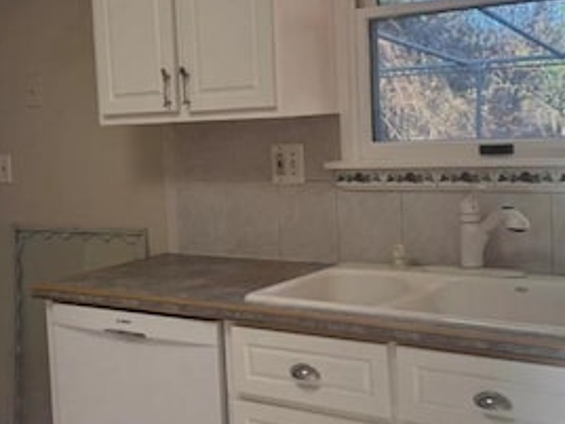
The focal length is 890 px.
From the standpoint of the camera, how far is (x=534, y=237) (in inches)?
98.3

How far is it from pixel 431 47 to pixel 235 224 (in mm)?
852

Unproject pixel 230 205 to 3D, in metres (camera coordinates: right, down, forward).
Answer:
(-0.18, -0.02, 3.00)

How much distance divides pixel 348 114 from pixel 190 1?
592 millimetres

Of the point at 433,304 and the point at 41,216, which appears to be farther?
the point at 41,216

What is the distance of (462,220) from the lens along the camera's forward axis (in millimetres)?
2513

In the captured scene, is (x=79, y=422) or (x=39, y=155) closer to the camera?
(x=79, y=422)

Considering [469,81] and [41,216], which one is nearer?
[469,81]

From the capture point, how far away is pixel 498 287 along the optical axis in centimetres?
246

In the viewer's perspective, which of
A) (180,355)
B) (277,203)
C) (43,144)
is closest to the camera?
(180,355)

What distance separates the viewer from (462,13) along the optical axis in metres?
2.62

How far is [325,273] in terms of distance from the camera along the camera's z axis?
266 centimetres

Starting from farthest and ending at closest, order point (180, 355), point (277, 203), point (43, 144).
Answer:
point (43, 144), point (277, 203), point (180, 355)

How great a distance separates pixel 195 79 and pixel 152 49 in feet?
0.58

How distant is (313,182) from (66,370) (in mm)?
954

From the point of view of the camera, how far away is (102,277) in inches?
106

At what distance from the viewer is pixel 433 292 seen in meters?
2.49

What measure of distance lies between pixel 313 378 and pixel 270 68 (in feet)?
2.81

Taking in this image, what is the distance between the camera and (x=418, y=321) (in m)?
2.07

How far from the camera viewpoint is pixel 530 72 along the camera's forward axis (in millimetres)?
2534

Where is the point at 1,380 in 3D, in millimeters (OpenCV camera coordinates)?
(-1203, 723, 3705)

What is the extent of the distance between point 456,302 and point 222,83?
89 centimetres

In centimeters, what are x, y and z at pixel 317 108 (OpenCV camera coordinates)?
(10, -30, 265)
